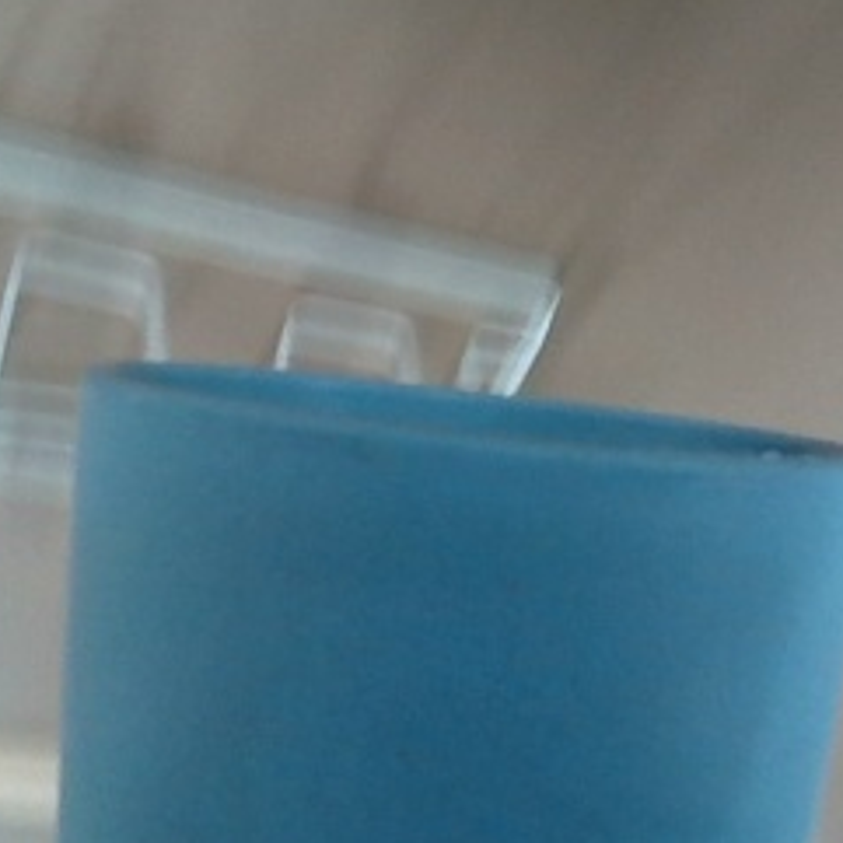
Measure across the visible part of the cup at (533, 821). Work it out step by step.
Actual span ≈ 6.6 cm
Endpoints: (62, 789), (809, 840)
Apparent span = √((809 − 62)² + (840 − 789)²) = 749 px
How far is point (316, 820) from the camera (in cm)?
10.2
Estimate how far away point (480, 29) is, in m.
0.390
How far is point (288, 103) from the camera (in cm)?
39.9
